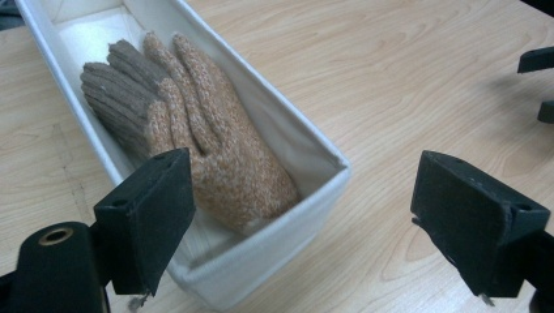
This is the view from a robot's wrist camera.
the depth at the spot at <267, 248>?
5.6 inches
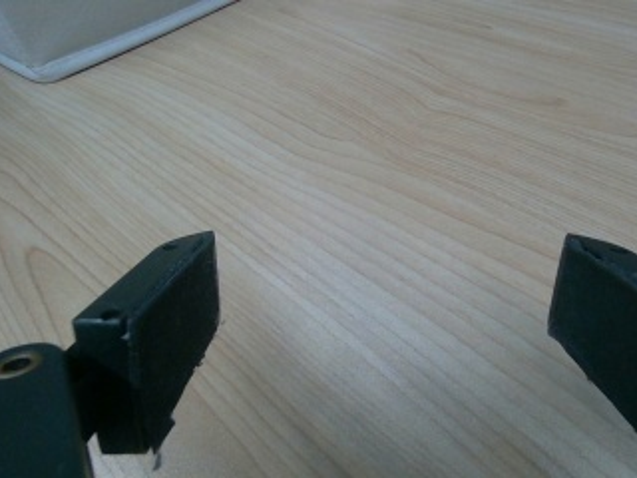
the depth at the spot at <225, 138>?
8.6 inches
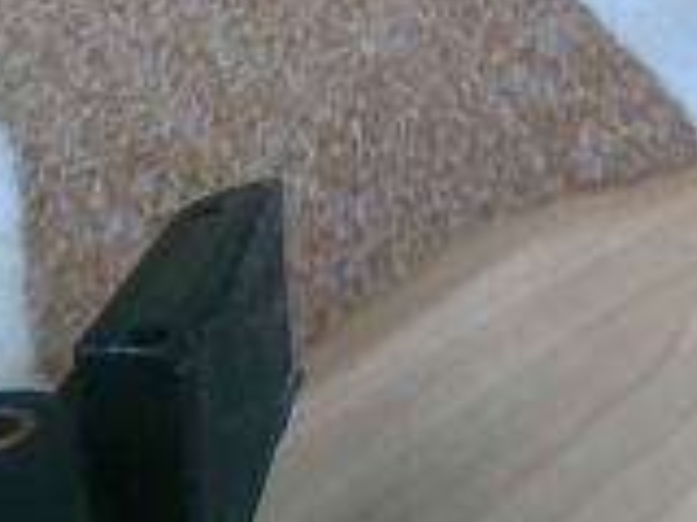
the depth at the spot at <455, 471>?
6.3 inches
